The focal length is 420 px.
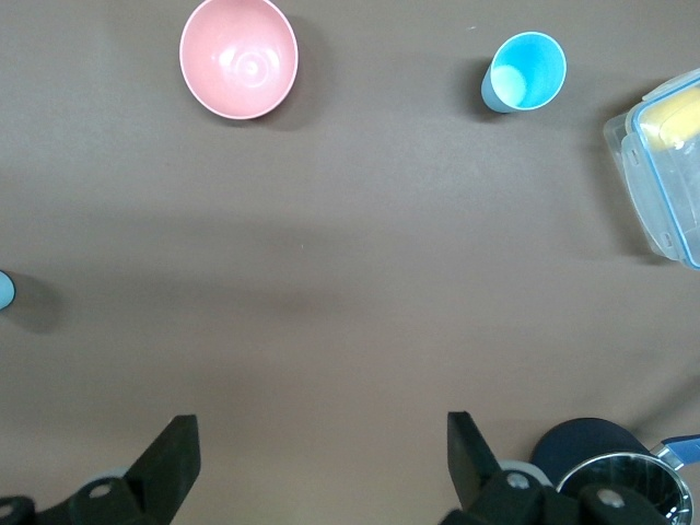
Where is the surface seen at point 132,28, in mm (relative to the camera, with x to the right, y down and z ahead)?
(-271, -290, 517)

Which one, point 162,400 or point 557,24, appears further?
point 162,400

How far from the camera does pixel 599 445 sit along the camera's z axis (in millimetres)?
518

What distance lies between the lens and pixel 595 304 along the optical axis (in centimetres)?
55.2

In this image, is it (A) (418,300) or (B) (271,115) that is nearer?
(B) (271,115)

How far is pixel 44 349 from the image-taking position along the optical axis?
1.988 ft

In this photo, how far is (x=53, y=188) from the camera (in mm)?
560

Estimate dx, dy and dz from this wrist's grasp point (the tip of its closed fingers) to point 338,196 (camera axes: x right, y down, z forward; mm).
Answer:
(-7, -147, 379)

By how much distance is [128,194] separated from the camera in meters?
0.56

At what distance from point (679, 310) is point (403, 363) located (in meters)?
0.37

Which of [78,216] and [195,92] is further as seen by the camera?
[78,216]

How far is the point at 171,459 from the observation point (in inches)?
4.96

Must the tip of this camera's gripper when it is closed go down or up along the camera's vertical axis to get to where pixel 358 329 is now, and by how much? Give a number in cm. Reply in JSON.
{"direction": "down", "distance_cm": 2.9}

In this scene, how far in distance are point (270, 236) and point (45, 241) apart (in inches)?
12.36

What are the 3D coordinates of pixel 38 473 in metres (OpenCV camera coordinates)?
(-0.484, 0.322, 0.647)

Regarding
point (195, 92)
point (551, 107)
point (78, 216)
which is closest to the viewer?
point (195, 92)

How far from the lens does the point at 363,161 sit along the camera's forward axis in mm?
533

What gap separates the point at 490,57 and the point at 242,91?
30.1 centimetres

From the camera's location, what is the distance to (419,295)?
562 millimetres

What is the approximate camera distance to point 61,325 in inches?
23.52

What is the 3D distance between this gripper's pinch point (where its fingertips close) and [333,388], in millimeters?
446

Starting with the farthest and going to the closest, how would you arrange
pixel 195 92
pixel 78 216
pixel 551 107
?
pixel 78 216, pixel 551 107, pixel 195 92

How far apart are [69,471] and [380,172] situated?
2.132 feet

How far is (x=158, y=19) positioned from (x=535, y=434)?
0.74 metres

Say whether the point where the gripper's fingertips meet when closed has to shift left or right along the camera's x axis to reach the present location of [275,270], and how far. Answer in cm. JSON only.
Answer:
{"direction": "left", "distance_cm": 9.3}

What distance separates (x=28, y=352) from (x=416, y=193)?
1.957 feet

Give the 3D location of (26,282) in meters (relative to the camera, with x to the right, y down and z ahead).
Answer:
(-0.457, 0.026, 0.587)
